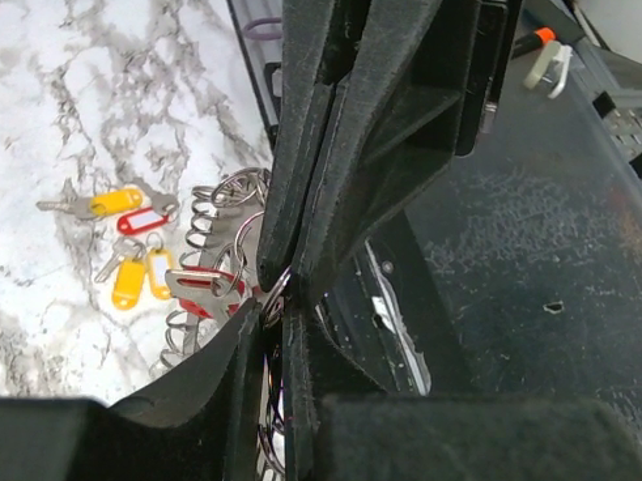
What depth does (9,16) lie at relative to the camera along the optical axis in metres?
0.544

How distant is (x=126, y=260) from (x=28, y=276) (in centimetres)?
8.0

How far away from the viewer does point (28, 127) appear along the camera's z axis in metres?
0.486

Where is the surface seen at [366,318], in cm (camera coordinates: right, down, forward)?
(4.4, 7.5, 49.5)

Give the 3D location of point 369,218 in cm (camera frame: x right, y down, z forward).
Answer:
(1.3, -0.6, 14.5)

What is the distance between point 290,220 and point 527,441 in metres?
0.094

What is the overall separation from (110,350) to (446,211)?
383 mm

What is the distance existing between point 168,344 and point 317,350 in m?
0.358

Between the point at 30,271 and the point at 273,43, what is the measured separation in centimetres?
39.4

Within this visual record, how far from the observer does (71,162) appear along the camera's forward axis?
481 mm

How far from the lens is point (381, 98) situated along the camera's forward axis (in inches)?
4.70

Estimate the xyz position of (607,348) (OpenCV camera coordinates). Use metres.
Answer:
(0.311, 0.117, 0.563)

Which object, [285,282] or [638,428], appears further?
[638,428]

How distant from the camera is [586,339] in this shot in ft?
1.839

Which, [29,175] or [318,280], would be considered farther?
[29,175]

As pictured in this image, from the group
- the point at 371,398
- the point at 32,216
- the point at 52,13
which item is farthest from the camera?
the point at 52,13

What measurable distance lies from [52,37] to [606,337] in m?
0.691

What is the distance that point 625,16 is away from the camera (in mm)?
2254

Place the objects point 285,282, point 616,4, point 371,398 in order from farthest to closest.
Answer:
point 616,4
point 285,282
point 371,398

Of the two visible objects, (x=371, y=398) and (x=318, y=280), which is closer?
(x=371, y=398)

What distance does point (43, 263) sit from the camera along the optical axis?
428mm

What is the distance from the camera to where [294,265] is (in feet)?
0.398

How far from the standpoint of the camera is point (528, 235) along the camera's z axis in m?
0.609
